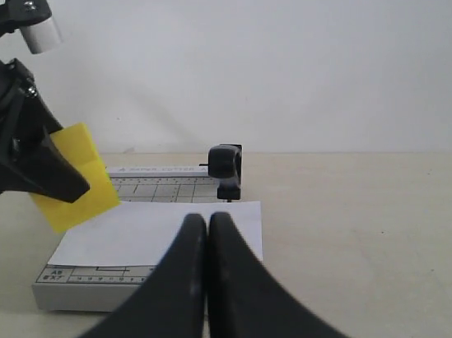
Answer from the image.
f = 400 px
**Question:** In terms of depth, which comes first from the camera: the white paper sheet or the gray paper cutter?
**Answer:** the gray paper cutter

